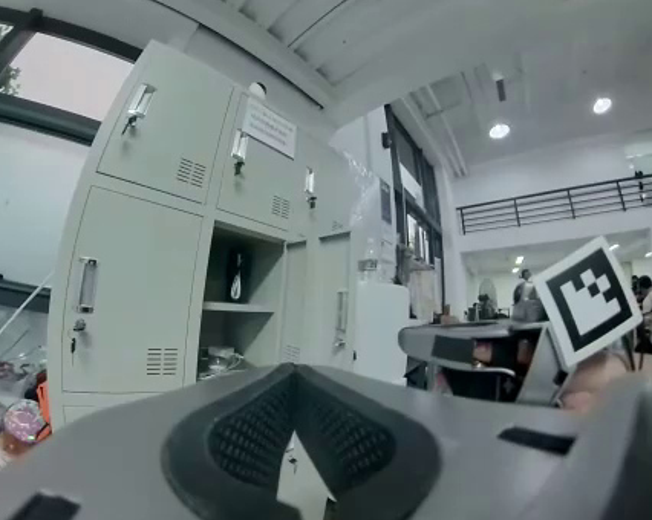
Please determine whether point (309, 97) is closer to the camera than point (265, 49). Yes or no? No
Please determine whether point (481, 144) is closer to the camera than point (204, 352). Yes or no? No
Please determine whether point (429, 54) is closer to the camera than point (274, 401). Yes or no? No
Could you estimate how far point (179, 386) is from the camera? 0.43 metres
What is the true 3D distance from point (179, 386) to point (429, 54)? 1.99 metres
